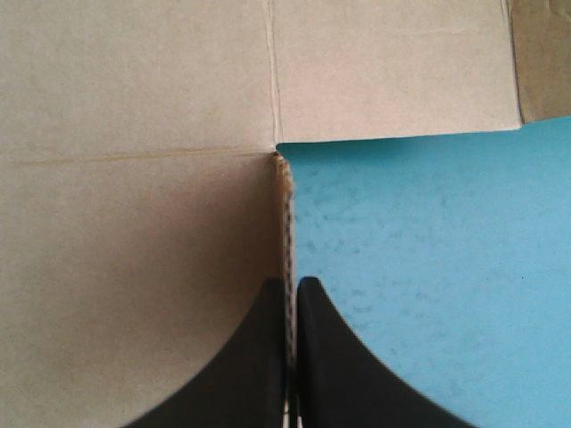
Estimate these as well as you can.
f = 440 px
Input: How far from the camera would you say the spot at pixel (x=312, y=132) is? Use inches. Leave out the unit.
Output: 7
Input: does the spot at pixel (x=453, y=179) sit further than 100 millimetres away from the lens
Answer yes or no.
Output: Yes
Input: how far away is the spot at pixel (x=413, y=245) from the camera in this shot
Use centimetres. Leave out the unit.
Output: 21
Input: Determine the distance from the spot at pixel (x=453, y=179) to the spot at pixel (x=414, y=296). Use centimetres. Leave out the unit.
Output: 6
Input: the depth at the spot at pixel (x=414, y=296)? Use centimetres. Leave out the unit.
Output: 21
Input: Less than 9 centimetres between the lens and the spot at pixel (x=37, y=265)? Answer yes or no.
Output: No
